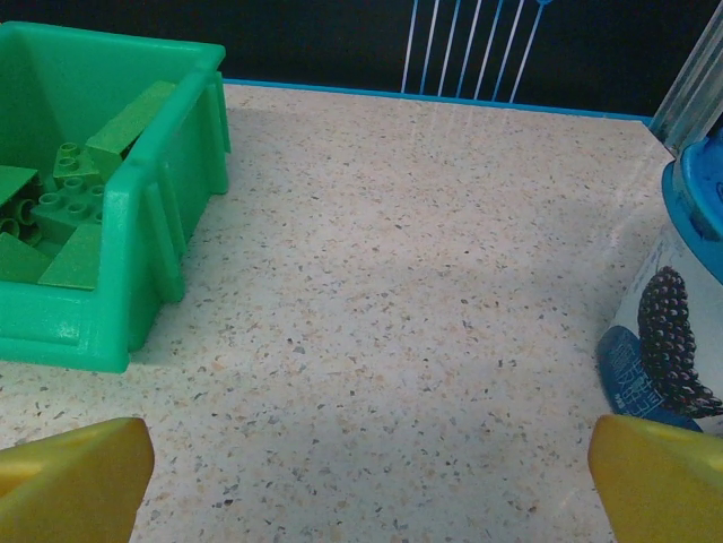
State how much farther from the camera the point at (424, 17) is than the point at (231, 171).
9.4 cm
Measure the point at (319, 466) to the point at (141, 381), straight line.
8.4 cm
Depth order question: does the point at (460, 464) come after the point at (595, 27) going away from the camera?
no
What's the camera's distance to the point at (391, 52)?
41.4 cm
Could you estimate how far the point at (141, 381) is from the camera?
18.7 cm
